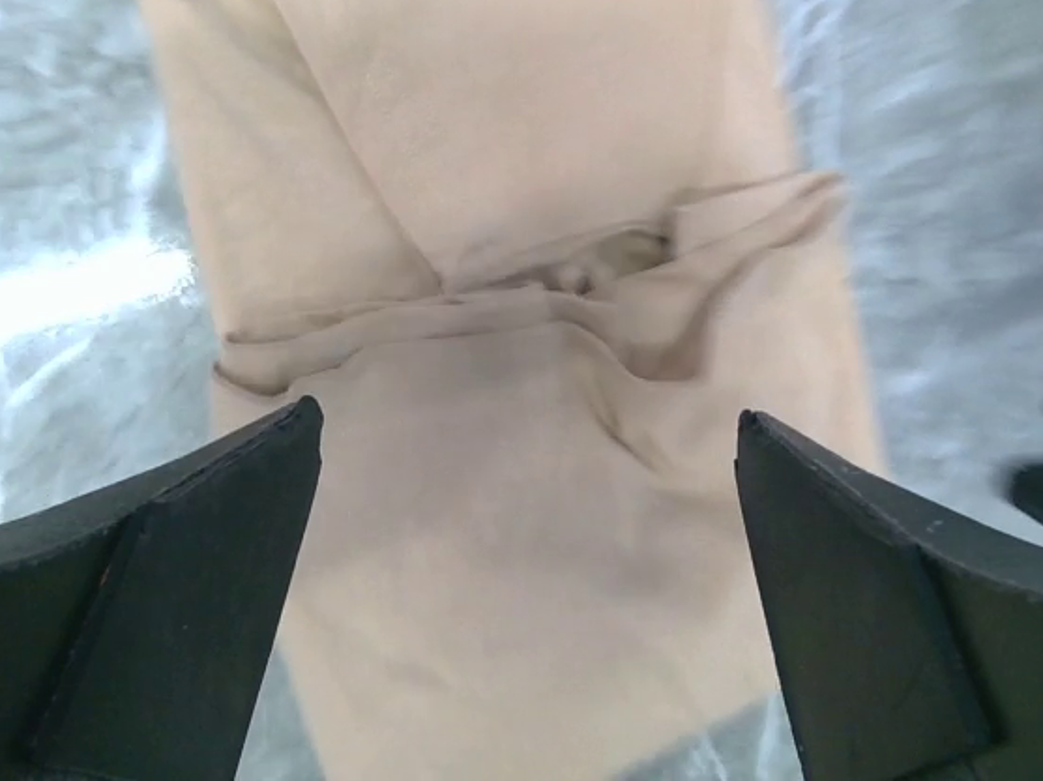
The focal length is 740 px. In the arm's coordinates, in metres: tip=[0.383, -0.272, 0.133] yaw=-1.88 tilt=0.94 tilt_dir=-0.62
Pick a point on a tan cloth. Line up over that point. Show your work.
Tan cloth: pixel (435, 87)
Going straight down, the gripper lands at: (415, 386)
Error right in the image ≈ 0.006 m
Error up in the image ≈ 0.103 m
Image right, in the arm's axes = (cos(yaw), sin(yaw)) = (cos(-1.88), sin(-1.88)) = (-0.304, -0.953)
Image up, in the arm's axes = (-sin(yaw), cos(yaw)) = (0.953, -0.304)
Move = error right × image right + error up × image up = 0.006 × (-0.304, -0.953) + 0.103 × (0.953, -0.304) = (0.096, -0.037) m
Target = tip + move = (0.383, -0.272) + (0.096, -0.037) = (0.479, -0.309) m
Distance to move = √(0.096² + (-0.037)²) = 0.103 m
Lined up before moving (within 0.02 m)? 0.103 ≥ 0.02, so no
